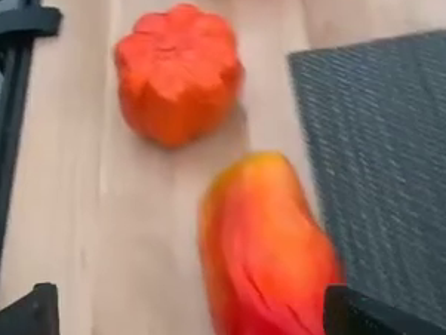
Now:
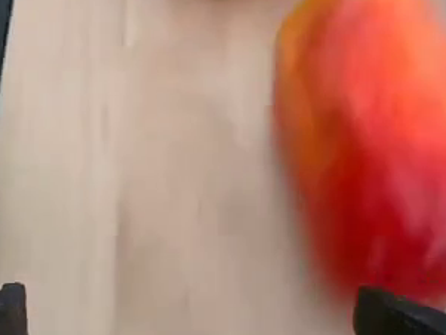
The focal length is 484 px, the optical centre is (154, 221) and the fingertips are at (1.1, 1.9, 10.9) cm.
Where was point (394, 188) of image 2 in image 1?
[272, 320]
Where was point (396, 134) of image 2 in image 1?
[272, 282]
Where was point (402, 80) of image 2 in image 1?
[275, 246]
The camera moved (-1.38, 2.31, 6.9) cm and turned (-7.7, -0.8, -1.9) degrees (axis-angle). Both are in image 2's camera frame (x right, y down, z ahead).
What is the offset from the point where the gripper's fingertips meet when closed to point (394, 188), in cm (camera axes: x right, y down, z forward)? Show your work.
Match in image 1: (272, 320)
Lens distortion: small
With the camera's turn undone = (272, 320) rotated by (7.7, 0.8, 1.9) degrees = (275, 258)
Disparity in x = 275 − 394 = -119 px
Pixels from centre = 275 − 154 = 121 px
Depth = (focal length × move right − pixels from centre × move ahead) / disparity = (484 × (-1.38) − 121 × 6.9) / (-119) = (-667.92 − 834.9) / (-119) = -1502.82 / (-119) = 12.6 cm
Right of the camera = (x − centre x) × depth / focal length = (394 − 154) × 12.6 / 484 = 6.2 cm
Down from the camera = (y − centre y) × depth / focal length = (188 − 221) × 12.6 / 484 = -0.9 cm
Offset = (right, down, depth) − fingertips = (6.2, -0.9, 12.6) − (1.1, 1.9, 10.9) = (5.1, -2.8, 1.7) cm
Between the fingers? no
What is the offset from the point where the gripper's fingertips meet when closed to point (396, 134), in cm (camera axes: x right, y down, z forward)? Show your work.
Match in image 1: (272, 282)
Lens distortion: small
With the camera's turn undone = (272, 282) rotated by (7.7, 0.8, 1.9) degrees = (277, 221)
Disparity in x = 277 − 396 = -119 px
Pixels from centre = 277 − 154 = 123 px
Depth = (focal length × move right − pixels from centre × move ahead) / disparity = (484 × (-1.38) − 123 × 6.9) / (-119) = (-667.92 − 848.7) / (-119) = -1516.62 / (-119) = 12.7 cm
Right of the camera = (x − centre x) × depth / focal length = (396 − 154) × 12.7 / 484 = 6.3 cm
Down from the camera = (y − centre y) × depth / focal length = (134 − 221) × 12.7 / 484 = -2.3 cm
Offset = (right, down, depth) − fingertips = (6.3, -2.3, 12.7) − (1.1, 1.9, 10.9) = (5.2, -4.2, 1.8) cm
Between the fingers? no
